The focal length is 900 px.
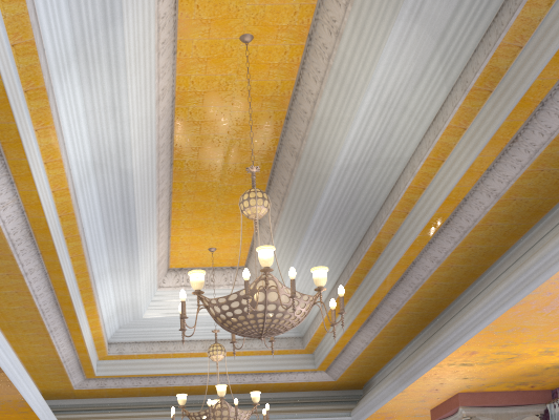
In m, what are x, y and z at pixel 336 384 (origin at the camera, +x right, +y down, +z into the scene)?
(0.78, 2.27, 11.90)

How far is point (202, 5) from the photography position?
6.24 meters

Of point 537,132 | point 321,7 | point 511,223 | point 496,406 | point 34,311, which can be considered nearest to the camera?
point 537,132

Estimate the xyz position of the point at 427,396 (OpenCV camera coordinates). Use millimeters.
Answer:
(1675, 2047, 10089)

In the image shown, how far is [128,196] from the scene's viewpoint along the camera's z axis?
7.58 m

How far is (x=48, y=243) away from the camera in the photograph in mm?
6854

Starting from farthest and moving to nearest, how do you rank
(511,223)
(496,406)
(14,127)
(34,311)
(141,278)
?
1. (496,406)
2. (141,278)
3. (34,311)
4. (511,223)
5. (14,127)

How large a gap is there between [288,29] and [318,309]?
172 inches

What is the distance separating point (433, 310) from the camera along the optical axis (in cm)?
890

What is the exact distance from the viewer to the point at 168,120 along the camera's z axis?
738cm

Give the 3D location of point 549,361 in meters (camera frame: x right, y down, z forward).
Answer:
(2.58, 1.44, 8.79)

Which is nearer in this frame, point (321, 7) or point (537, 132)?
point (537, 132)

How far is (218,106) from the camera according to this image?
24.3 ft

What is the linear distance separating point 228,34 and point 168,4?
24.3 inches

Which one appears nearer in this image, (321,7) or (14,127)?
(14,127)

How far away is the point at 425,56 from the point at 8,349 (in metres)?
4.07

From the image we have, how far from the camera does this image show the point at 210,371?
11195 millimetres

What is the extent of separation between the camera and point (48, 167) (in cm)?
616

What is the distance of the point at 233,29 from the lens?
6513 mm

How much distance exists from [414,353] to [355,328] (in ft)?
2.23

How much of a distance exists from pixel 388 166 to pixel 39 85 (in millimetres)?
2902

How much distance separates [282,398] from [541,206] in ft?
20.7

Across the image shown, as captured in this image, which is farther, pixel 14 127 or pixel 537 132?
pixel 537 132
